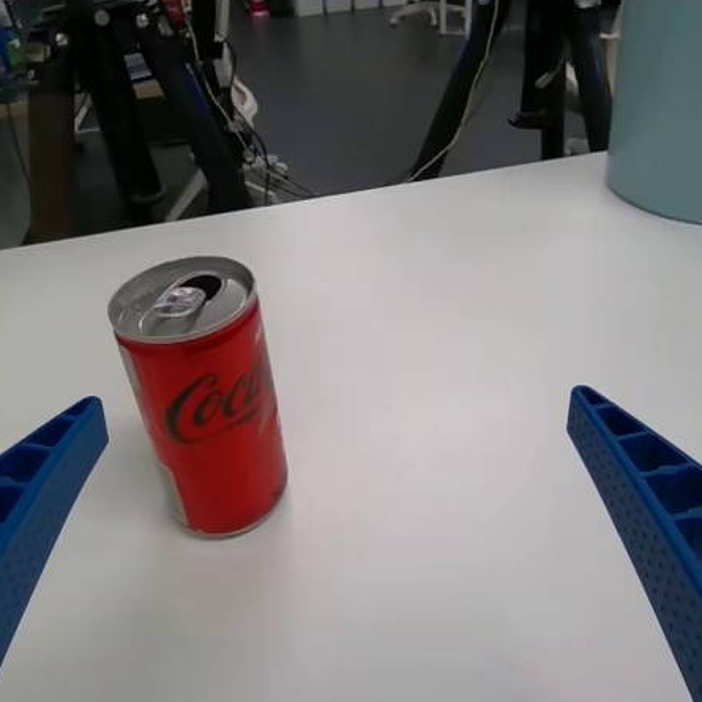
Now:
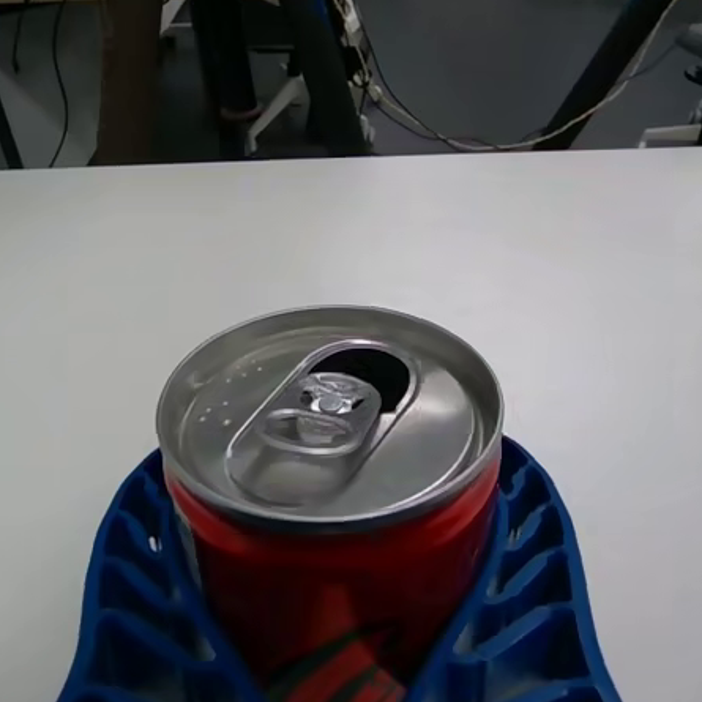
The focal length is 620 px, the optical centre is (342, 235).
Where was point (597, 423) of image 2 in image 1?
[385, 340]
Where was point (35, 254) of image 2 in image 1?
[1, 306]
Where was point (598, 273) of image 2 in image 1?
[399, 260]
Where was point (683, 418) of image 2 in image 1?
[438, 330]
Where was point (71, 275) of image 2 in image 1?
[31, 315]
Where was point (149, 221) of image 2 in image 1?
[83, 274]
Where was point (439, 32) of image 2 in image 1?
[334, 108]
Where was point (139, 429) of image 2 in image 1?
[94, 390]
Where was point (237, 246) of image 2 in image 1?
hidden
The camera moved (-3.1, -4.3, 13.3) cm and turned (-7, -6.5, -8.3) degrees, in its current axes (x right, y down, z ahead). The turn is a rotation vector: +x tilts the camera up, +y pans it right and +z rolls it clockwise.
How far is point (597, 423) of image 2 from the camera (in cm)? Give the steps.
Same point in image 1: (385, 340)
Lens distortion: small
Without the rotation = (385, 340) rotated by (7, 6.5, 8.3) degrees = (445, 275)
Disparity in x = 445 − 597 = -152 px
Pixels from centre = 445 − 342 = 103 px
Depth = (focal length × move right − pixels from centre × move ahead) ÷ disparity = (620 × (-3.1) − 103 × 13.3) ÷ (-152) = (-1922 − 1369.9) ÷ (-152) = -3291.9 ÷ (-152) = 21.7 cm
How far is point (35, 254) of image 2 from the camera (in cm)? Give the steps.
Same point in image 1: (1, 306)
Lens distortion: small
Without the rotation = (1, 306) rotated by (7, 6.5, 8.3) degrees = (87, 186)
Disparity in y = 186 − 254 = -68 px
Pixels from centre = 186 − 235 = -49 px
Depth = (focal length × move down − pixels from centre × move ahead) ÷ disparity = (620 × (-4.3) − (-49) × 13.3) ÷ (-68) = (-2666 − (-651.7)) ÷ (-68) = -2014.3 ÷ (-68) = 29.6 cm
